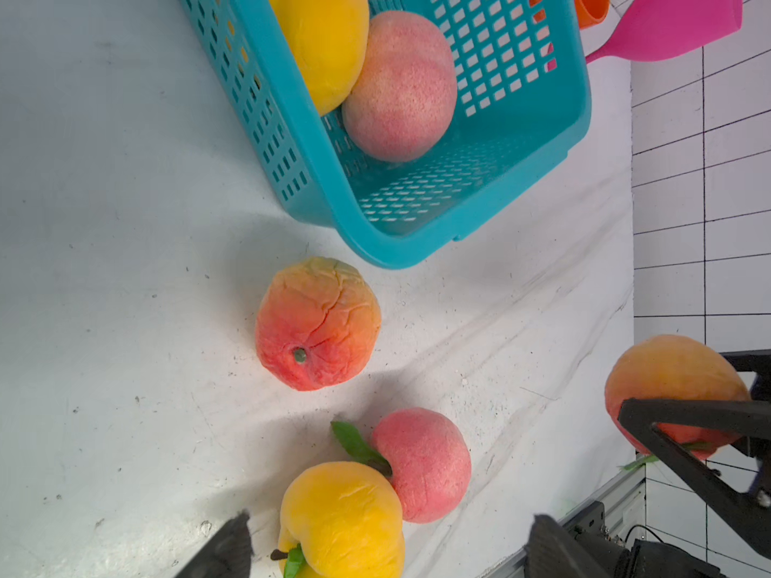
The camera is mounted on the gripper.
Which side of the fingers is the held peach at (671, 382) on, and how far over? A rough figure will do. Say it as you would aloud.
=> sixteen centimetres to the right
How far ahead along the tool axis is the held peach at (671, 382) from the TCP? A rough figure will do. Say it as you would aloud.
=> ten centimetres
